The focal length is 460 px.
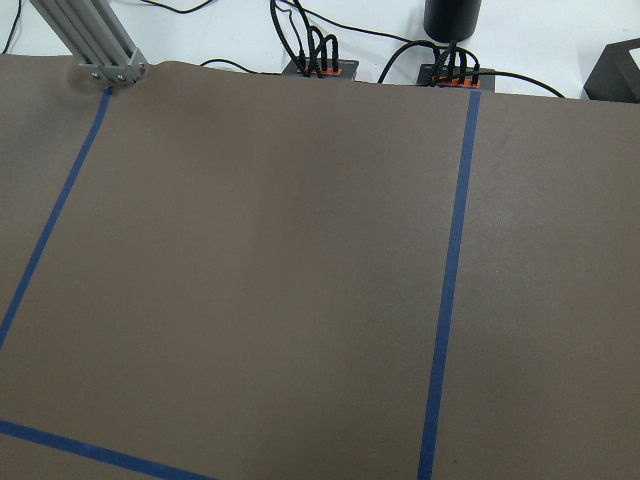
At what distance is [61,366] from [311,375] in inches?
8.90

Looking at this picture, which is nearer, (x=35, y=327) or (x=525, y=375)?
(x=525, y=375)

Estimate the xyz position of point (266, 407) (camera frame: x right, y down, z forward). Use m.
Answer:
(-0.044, 0.138, 0.375)

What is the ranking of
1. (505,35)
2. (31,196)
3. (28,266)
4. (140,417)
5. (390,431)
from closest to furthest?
1. (390,431)
2. (140,417)
3. (28,266)
4. (31,196)
5. (505,35)

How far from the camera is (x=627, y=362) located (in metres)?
0.352

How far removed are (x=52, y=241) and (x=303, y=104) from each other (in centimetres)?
29.1

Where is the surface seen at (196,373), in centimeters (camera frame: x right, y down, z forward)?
(-10.5, 11.5, 39.3)

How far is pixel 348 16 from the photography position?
67.1 cm

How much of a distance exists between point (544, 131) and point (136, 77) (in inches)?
17.18

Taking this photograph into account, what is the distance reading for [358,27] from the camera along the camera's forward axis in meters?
0.659

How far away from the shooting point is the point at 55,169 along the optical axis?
498mm

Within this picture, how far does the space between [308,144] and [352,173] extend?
0.057 meters

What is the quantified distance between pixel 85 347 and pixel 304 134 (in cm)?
28.9

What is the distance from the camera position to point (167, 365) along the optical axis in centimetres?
39.9

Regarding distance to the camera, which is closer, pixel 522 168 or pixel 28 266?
pixel 522 168

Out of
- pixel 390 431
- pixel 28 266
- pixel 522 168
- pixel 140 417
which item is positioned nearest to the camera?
pixel 390 431

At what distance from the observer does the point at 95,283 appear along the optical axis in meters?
0.439

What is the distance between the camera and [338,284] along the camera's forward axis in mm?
406

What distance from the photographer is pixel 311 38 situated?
0.568 m

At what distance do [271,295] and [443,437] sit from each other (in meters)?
0.180

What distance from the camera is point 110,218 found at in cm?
46.5

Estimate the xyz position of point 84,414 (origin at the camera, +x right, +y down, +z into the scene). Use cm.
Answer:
(-20.1, 15.0, 39.2)

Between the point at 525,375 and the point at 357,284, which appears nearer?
the point at 525,375
